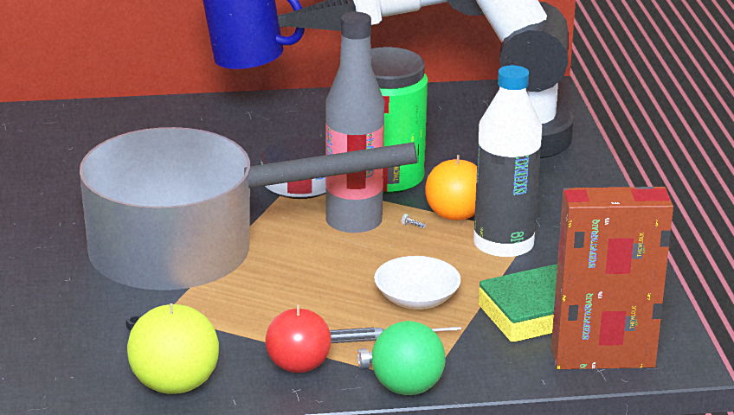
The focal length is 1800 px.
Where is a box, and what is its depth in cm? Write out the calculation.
Pixel: (610, 277)
Opposite edges: (556, 273), (664, 282)
Size in the image = √((664 − 556)² + (282 − 273)²) = 108 px
Real size ≈ 9.7 cm
Distance = focal length × real size / size in the image = 1800 × 9.7 / 108 = 161.7 cm
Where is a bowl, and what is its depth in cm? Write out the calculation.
Pixel: (417, 281)
Opposite edges: (376, 282), (460, 282)
Size in the image = 460 − 376 = 84 px
Real size ≈ 8.2 cm
Distance = focal length × real size / size in the image = 1800 × 8.2 / 84 = 175.7 cm
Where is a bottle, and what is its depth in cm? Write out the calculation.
Pixel: (508, 169)
Opposite edges: (503, 256), (513, 66)
Size in the image = √((513 − 503)² + (256 − 66)²) = 190 px
Real size ≈ 20.0 cm
Distance = focal length × real size / size in the image = 1800 × 20.0 / 190 = 189.5 cm
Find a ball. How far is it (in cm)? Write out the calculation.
Pixel: (408, 358)
Opposite edges: (382, 331), (433, 383)
Size in the image = √((433 − 382)² + (383 − 331)²) = 73 px
Real size ≈ 6.5 cm
Distance = focal length × real size / size in the image = 1800 × 6.5 / 73 = 160.3 cm
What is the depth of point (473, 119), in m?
2.115
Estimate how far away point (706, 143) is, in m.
3.921
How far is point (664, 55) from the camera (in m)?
4.312
